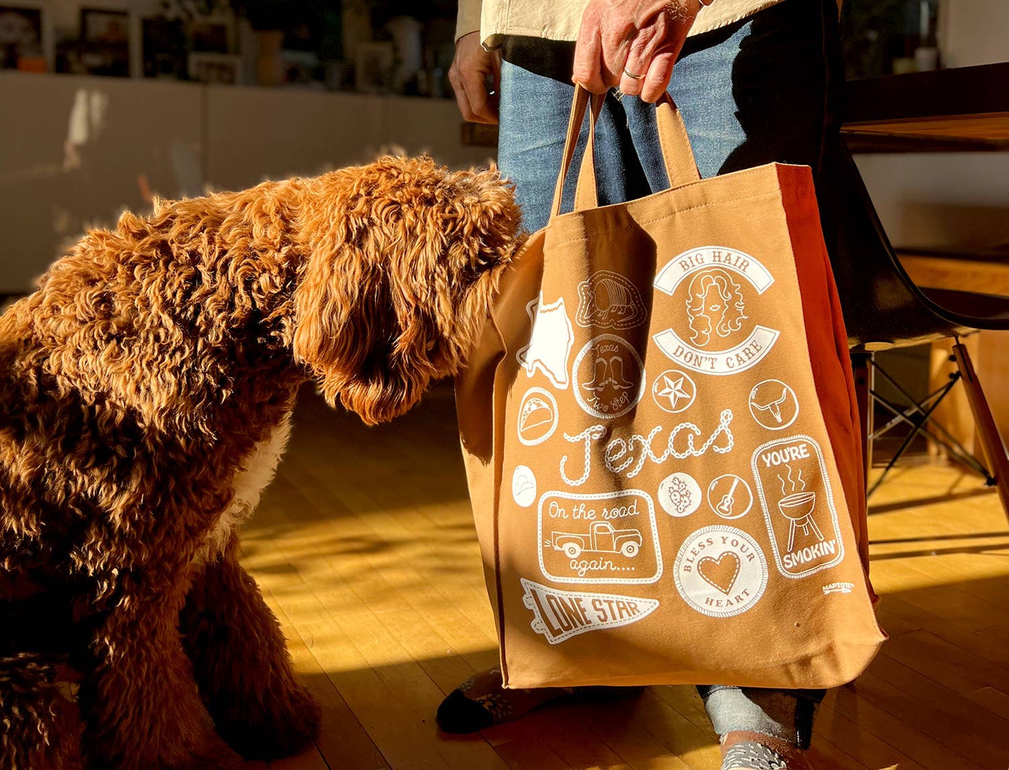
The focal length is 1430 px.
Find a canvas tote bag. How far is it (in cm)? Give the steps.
Position in the image: (670, 439)
Edge pixels: (658, 108), (682, 681)
Apparent size = sqrt((682 - 658)**2 + (681 - 108)**2) = 574 px
True size ~ 55.0 cm
Depth = focal length * true size / apparent size = 1430 * 55.0 / 574 = 137.0 cm
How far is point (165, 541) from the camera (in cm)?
135.7
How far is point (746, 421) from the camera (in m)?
1.354
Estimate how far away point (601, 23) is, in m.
1.392
